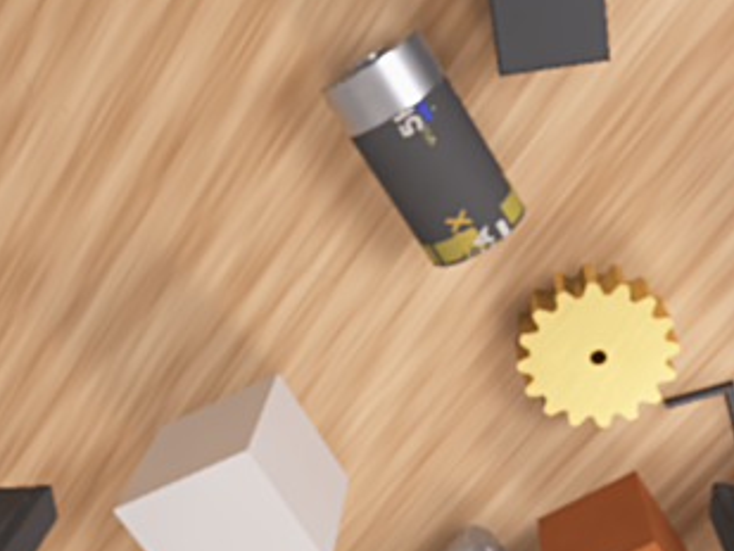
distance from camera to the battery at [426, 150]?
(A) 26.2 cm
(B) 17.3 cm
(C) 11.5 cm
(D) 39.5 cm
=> A
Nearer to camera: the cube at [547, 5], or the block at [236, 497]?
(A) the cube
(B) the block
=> A
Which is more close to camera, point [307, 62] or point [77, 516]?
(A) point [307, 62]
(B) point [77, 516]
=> A
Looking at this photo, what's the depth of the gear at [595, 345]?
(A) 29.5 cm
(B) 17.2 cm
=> A
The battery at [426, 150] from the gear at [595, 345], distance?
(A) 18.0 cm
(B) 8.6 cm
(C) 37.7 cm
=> B
